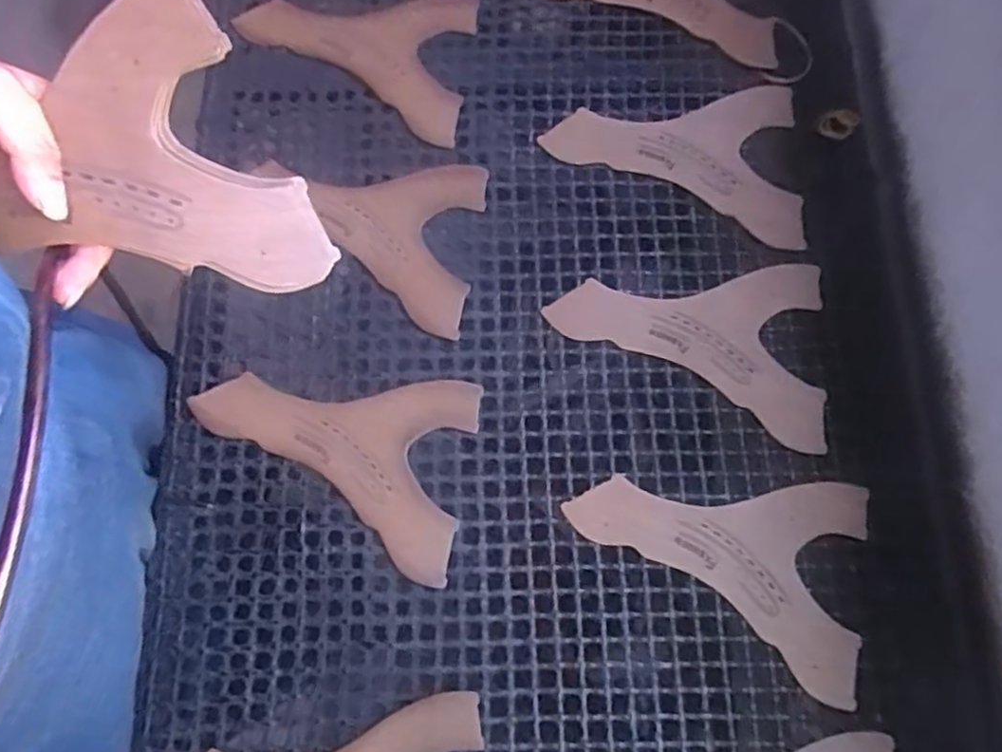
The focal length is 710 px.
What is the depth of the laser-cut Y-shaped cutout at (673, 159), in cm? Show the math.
Opposite edges: (538, 144), (793, 120)
Real span: about 22.7 cm
Span in pixels = sqrt((793 - 538)^2 + (144 - 120)^2) = 256 px
Distance from the camera = focal length * real span / span in pixels = 710 * 22.7 / 256 = 63.0 cm
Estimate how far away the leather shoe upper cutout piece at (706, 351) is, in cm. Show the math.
Opposite edges: (542, 310), (821, 308)
Real span: about 23.0 cm
Span in pixels = sqrt((821 - 542)^2 + (310 - 308)^2) = 279 px
Distance from the camera = focal length * real span / span in pixels = 710 * 23.0 / 279 = 58.5 cm
